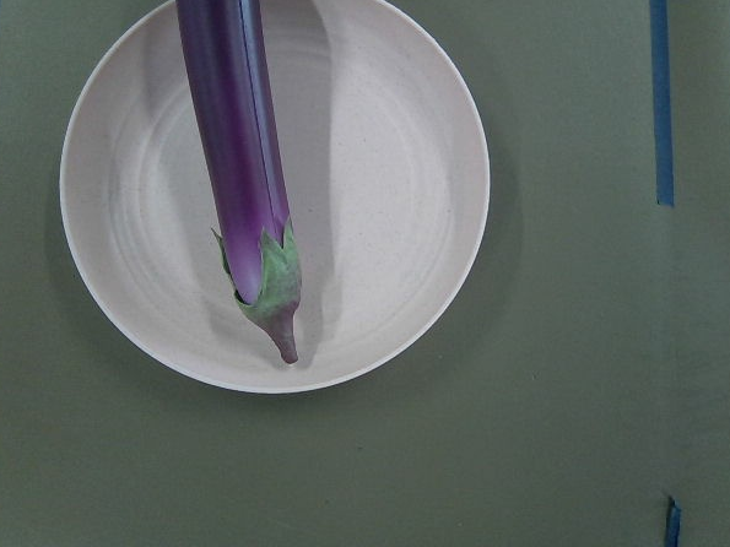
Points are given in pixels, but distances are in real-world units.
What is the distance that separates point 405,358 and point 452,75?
0.159 m

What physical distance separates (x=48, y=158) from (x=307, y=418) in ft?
0.692

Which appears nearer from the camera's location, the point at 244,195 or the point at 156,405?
the point at 244,195

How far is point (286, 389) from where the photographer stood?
0.293 meters

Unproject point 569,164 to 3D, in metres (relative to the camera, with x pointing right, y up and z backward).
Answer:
(0.121, 0.064, -0.334)

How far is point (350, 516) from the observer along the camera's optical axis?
1.031 ft

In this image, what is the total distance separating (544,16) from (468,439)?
25.5 centimetres

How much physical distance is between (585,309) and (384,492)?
0.154m

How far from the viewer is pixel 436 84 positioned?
0.321 m

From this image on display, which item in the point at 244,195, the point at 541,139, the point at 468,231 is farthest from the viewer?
the point at 541,139

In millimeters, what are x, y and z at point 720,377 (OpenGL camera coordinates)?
(205, -60, -324)

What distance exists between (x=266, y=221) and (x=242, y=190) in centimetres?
1.9

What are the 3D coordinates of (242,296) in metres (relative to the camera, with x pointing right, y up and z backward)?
(-0.062, -0.012, -0.291)

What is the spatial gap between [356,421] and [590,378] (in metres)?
0.135

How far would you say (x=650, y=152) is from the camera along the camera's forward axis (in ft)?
1.101

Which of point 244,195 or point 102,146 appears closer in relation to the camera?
point 244,195

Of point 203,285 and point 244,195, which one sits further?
point 203,285

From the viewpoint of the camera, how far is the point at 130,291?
1.017 feet

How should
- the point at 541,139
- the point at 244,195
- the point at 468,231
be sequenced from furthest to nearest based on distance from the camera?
the point at 541,139
the point at 468,231
the point at 244,195

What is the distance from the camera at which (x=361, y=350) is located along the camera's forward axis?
310 mm

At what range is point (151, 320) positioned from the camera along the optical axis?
307 mm

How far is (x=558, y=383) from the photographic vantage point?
1.057 feet

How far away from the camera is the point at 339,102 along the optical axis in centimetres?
33.3
